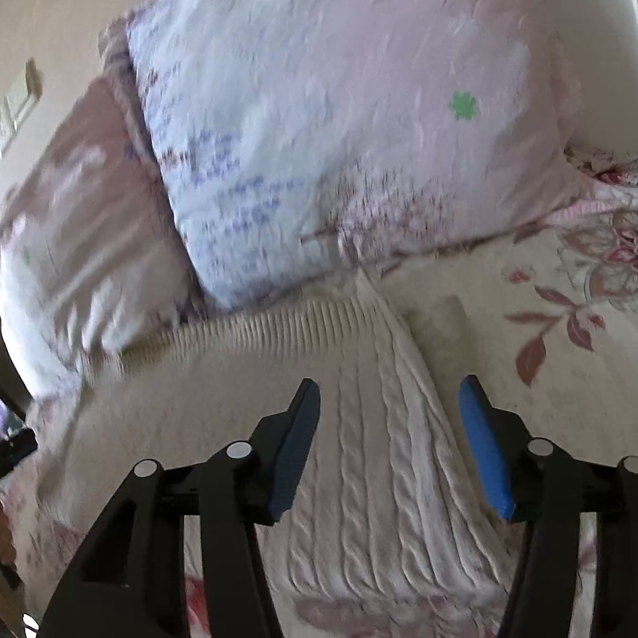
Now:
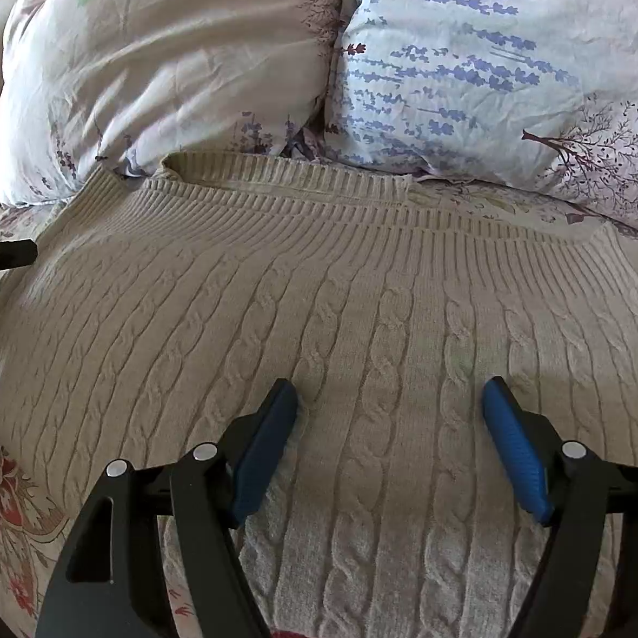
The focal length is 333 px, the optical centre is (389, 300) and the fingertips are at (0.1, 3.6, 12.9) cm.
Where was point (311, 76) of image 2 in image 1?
[173, 266]
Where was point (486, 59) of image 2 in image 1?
[244, 205]
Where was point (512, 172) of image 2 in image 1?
[316, 267]
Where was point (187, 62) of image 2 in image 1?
[104, 288]
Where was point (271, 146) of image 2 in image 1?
[172, 322]
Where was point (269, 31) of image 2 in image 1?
[137, 247]
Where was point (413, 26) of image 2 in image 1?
[198, 209]
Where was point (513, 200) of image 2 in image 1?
[335, 284]
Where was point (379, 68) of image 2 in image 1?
[200, 247]
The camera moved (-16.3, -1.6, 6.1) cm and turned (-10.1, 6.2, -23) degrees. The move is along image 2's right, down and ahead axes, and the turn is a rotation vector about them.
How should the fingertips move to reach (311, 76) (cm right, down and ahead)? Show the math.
In image 1: (173, 266)
Lens distortion: too large to triangulate
Depth ≈ 19.9 cm
Right of the camera ≈ -5.8 cm
Down from the camera ≈ -16.4 cm
From the fingertips = (right, down, depth) - fingertips = (-5.8, -16.4, 19.9) - (0.1, 3.6, 12.9) = (-5.9, -20.0, 7.0) cm
If I closed now, would that point be between the fingertips? no
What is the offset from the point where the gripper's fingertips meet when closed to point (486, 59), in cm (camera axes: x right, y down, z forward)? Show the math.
In image 1: (244, 205)
Lens distortion: too large to triangulate
Depth ≈ 16.5 cm
Right of the camera ≈ 6.2 cm
Down from the camera ≈ -15.4 cm
From the fingertips = (right, down, depth) - fingertips = (6.2, -15.4, 16.5) - (0.1, 3.6, 12.9) = (6.1, -19.0, 3.6) cm
If I closed now, would that point be between the fingertips? no
